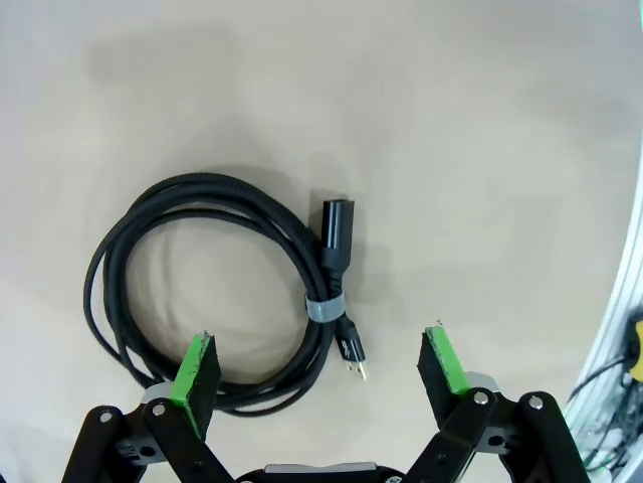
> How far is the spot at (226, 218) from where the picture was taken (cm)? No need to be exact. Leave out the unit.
17
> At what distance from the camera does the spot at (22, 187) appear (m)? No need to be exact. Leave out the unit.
0.17
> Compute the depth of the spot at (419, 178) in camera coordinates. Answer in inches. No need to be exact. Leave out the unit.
7
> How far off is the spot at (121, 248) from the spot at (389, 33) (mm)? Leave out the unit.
168
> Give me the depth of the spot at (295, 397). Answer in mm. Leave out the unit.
199
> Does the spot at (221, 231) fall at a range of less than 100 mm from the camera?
Nope
